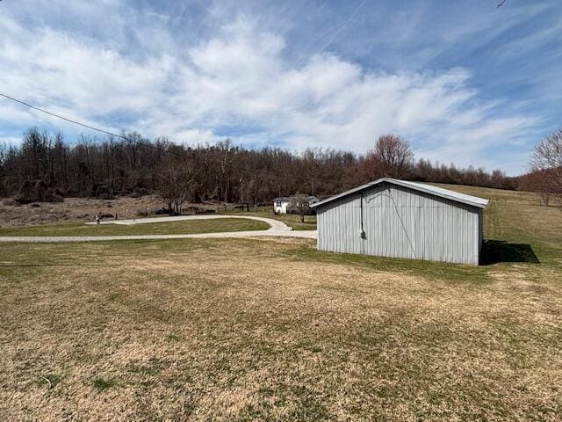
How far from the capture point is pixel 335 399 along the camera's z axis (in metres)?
3.58

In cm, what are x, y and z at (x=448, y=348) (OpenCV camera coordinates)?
(249, 204, 488)

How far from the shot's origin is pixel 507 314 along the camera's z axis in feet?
21.4

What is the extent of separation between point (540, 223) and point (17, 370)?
3704 cm

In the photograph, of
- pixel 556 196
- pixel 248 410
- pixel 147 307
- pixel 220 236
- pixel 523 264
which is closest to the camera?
pixel 248 410

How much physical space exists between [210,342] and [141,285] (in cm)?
411

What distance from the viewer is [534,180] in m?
34.9

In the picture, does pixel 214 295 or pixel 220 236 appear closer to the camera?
pixel 214 295

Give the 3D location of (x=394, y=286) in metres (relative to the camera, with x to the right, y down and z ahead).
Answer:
(3.05, 2.02, 8.80)

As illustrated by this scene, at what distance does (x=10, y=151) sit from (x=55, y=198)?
87.8 feet

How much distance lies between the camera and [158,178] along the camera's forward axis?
50094 mm

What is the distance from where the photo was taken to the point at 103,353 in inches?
179

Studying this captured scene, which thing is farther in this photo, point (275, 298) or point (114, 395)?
point (275, 298)

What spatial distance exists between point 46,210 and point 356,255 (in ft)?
153

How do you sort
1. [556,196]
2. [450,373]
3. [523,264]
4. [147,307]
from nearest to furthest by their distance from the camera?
[450,373], [147,307], [523,264], [556,196]

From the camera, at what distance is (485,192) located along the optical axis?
67.3m

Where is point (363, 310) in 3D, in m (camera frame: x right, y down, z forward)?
(1.63, 1.98, 6.51)

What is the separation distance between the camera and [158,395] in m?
3.62

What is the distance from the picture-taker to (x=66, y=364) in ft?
13.9

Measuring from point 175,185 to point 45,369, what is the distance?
41.5m

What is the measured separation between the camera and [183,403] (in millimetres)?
3490

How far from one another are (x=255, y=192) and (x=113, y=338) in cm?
4904

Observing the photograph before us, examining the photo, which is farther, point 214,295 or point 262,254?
point 262,254
